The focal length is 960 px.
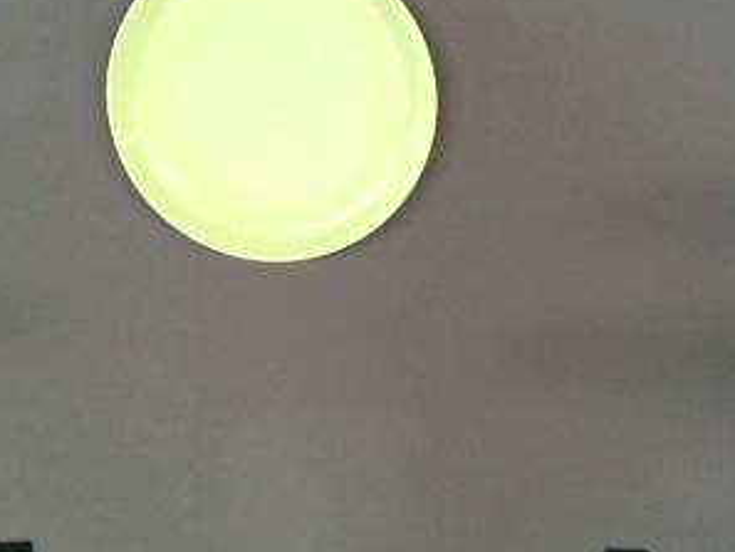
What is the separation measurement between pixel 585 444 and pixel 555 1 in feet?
0.917

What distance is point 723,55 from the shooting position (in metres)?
0.530

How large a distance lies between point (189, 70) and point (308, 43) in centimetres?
7.0

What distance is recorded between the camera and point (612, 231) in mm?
569

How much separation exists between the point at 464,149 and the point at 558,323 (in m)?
0.124

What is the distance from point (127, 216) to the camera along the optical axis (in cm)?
57.8

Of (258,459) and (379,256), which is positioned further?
(258,459)

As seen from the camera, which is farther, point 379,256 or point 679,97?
point 379,256

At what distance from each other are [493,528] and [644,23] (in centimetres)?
33.7

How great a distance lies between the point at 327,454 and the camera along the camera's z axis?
628mm

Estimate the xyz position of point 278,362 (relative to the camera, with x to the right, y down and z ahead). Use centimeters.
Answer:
(-5.6, 5.4, 60.7)

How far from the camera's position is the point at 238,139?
0.555 metres

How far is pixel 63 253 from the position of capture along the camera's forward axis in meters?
0.588

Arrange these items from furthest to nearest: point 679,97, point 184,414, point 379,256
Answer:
point 184,414 → point 379,256 → point 679,97

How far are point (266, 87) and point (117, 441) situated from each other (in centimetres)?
25.3

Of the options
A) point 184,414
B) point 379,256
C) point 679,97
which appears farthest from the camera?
point 184,414

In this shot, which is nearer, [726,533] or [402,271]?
[402,271]

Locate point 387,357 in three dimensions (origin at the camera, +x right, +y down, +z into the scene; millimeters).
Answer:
(13, 50, 603)

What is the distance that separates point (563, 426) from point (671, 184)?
0.169 m

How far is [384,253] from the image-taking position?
580 millimetres

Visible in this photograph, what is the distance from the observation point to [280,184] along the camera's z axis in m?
0.564

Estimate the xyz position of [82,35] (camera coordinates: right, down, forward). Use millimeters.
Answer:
(-162, -137, 542)

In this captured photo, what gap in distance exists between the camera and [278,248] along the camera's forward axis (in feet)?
1.865
